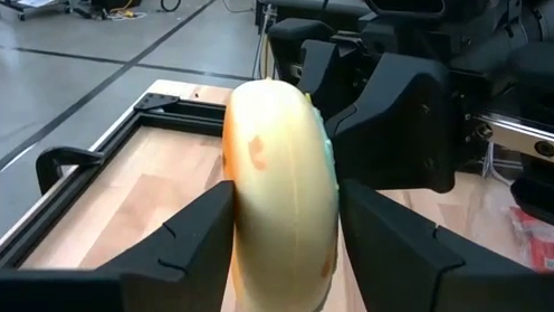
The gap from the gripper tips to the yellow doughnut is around 1 centimeter.
